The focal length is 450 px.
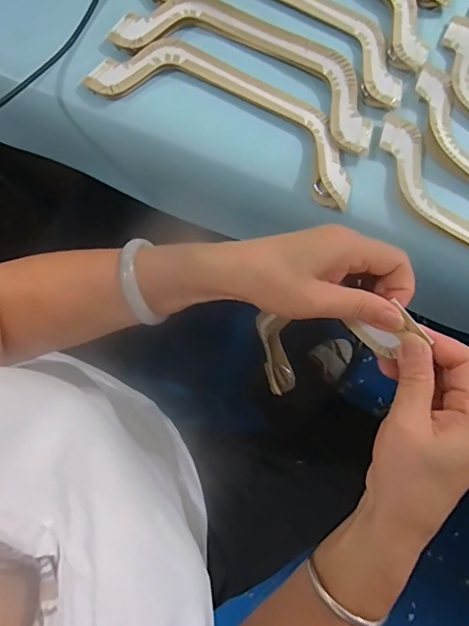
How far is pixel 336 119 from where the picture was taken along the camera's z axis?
405mm

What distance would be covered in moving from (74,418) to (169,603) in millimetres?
108

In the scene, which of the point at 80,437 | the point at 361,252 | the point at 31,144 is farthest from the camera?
the point at 31,144

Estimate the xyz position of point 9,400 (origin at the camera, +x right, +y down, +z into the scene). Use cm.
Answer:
(-12.0, 4.6, 24.3)

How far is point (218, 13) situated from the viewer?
1.383 feet

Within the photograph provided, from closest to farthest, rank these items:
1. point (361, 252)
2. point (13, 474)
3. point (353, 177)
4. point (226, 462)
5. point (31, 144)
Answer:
point (13, 474) < point (361, 252) < point (353, 177) < point (31, 144) < point (226, 462)

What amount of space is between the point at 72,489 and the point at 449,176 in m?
0.40

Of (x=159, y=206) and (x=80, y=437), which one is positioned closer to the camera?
(x=80, y=437)

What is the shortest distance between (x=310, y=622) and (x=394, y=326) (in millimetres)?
200

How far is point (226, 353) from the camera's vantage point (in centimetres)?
82.6

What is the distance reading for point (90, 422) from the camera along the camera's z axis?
0.27 metres

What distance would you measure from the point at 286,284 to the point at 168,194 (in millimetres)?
241

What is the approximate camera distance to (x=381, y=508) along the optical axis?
28.5 centimetres

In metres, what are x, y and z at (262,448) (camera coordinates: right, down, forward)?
(0.047, 0.224, 0.775)

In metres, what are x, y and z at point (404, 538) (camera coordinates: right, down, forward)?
(0.100, 0.132, 0.279)

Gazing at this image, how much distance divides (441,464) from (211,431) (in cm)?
56.6

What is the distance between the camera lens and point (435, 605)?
1.02 metres

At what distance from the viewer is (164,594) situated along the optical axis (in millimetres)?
244

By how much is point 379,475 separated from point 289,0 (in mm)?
439

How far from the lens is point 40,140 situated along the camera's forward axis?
47.8cm

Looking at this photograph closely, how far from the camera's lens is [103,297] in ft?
1.09

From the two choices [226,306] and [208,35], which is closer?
[208,35]

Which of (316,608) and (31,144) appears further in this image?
(31,144)
